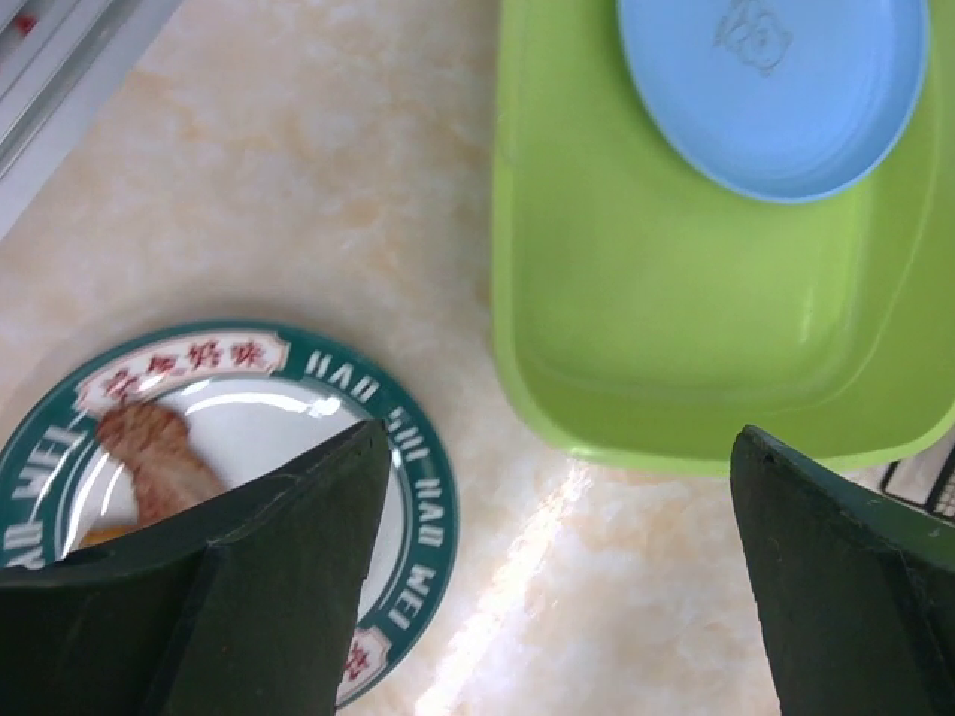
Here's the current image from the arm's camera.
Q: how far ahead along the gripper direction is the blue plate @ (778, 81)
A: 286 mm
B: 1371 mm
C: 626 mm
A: A
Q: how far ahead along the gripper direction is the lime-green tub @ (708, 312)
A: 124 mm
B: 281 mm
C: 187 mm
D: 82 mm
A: C
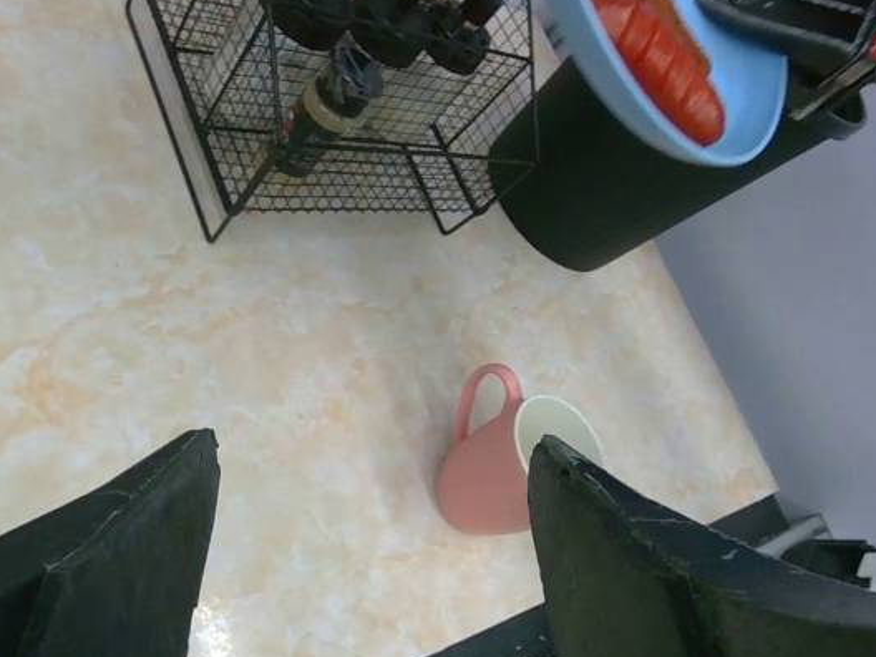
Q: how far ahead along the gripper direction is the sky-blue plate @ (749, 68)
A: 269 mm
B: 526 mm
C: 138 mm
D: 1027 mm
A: A
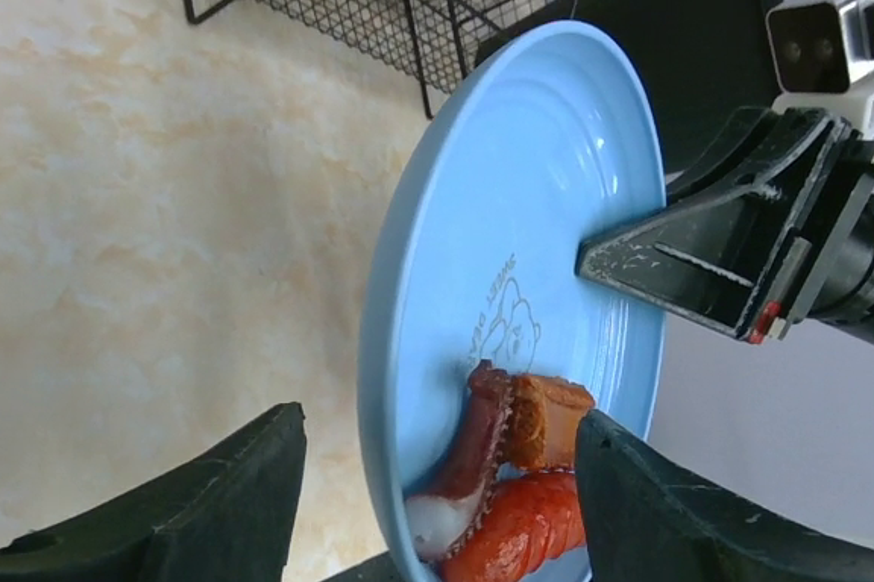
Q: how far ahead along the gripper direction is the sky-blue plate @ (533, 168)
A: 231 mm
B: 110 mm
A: B
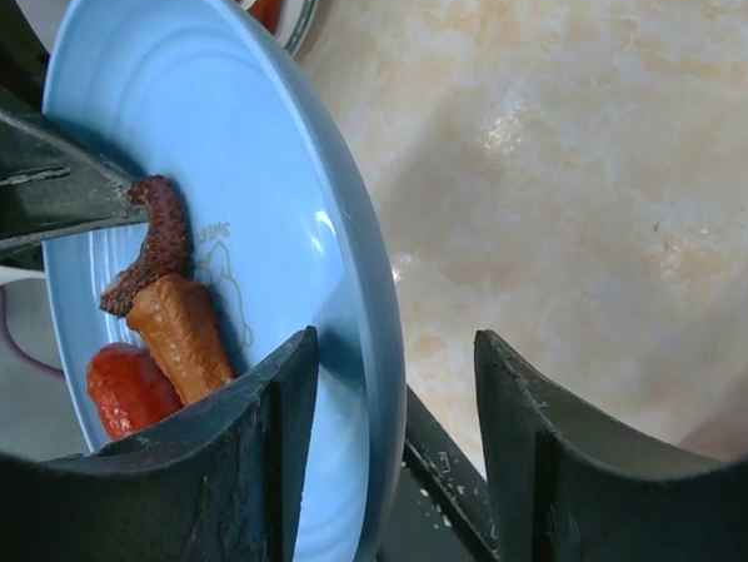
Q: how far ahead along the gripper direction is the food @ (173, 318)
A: 16 mm.
